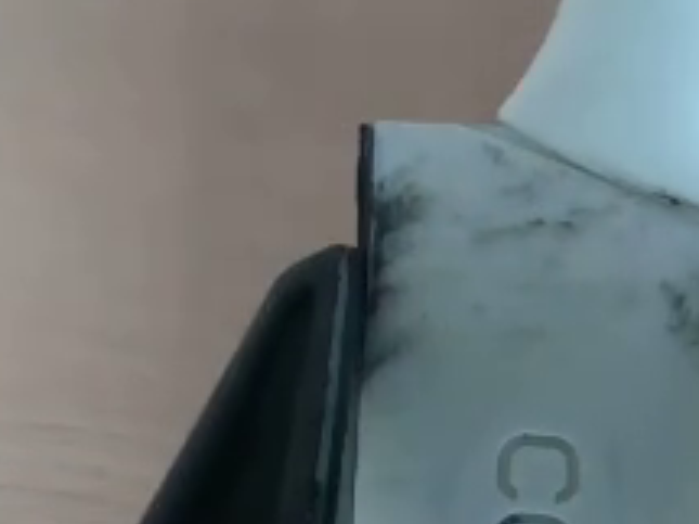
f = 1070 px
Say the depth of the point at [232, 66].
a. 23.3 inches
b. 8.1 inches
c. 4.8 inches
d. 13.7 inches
b. 8.1 inches
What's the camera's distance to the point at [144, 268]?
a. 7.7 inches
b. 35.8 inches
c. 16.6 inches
a. 7.7 inches
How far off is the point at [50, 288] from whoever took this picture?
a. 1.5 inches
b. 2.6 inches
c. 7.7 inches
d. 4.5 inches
c. 7.7 inches
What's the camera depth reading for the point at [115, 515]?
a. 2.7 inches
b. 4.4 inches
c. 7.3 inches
c. 7.3 inches
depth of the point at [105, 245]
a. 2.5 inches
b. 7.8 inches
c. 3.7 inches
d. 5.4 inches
b. 7.8 inches
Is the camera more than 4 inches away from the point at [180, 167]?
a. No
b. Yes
b. Yes
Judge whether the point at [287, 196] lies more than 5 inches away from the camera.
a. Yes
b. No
a. Yes
